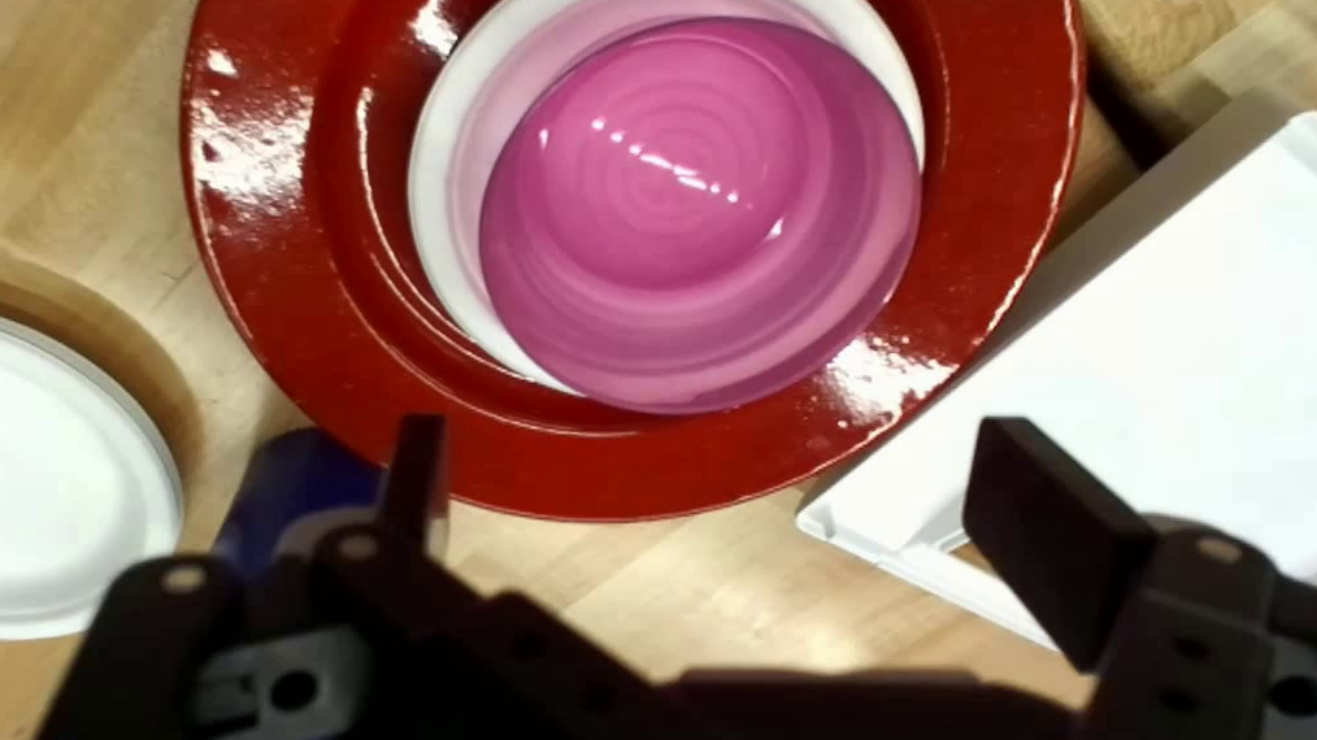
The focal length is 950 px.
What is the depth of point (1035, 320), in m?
0.31
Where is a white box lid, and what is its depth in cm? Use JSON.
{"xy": [1172, 400], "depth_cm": 34.3}
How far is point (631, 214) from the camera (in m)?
0.30
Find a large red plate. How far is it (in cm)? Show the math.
Position in the image: (263, 164)
Edge pixels: (187, 201), (1064, 201)
Size in pixels = 1064 - 187 = 877 px
Actual size ≈ 25.8 cm
Distance from the camera = focal length × actual size / size in pixels = 950 × 25.8 / 877 = 27.9 cm
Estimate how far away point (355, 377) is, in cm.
31.9
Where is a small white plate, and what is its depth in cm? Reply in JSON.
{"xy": [447, 159], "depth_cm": 27.5}
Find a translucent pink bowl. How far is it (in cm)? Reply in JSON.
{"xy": [678, 178], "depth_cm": 29.6}
